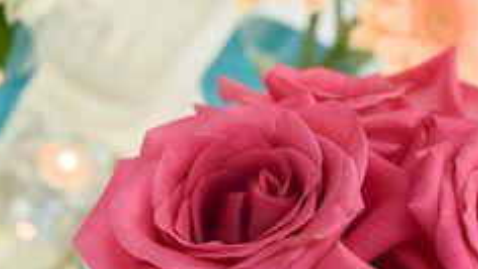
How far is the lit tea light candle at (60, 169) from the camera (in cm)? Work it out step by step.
Endpoints: (36, 168), (93, 168)
Physical span ≈ 4.4 cm
Span in pixels = 93 - 36 = 57 px
Focal length ≈ 1040 px
Depth = focal length · physical span / span in pixels = 1040 · 4.4 / 57 = 80.3 cm
